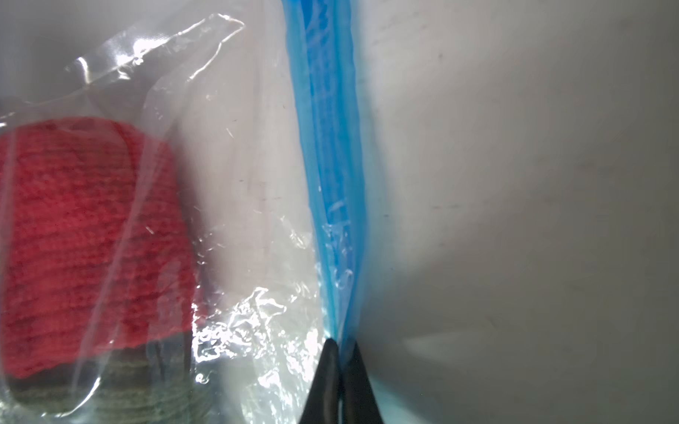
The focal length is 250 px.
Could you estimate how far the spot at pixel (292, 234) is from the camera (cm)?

~10.1 centimetres

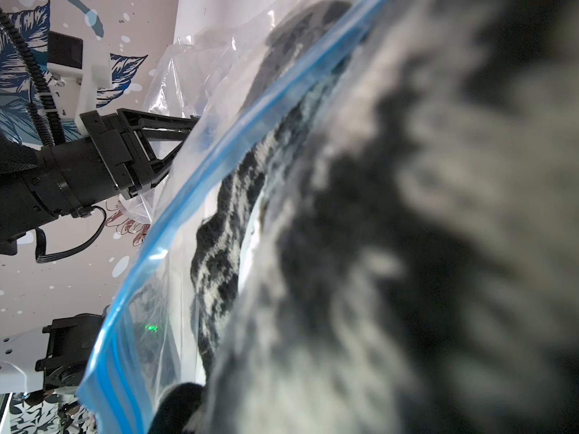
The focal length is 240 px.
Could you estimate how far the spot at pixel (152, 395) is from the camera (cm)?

~7.5 centimetres

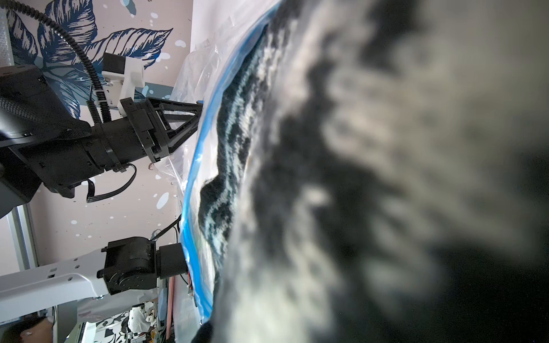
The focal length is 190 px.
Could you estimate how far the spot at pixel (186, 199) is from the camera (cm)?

~13.7 centimetres

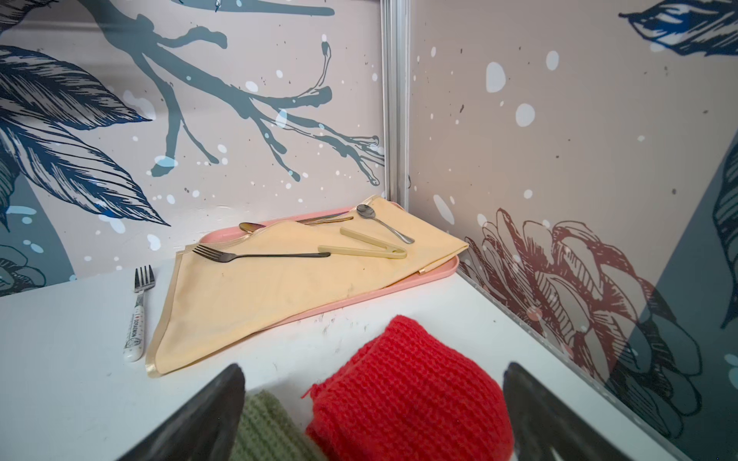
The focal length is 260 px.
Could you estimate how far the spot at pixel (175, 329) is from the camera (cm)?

~26.9 centimetres

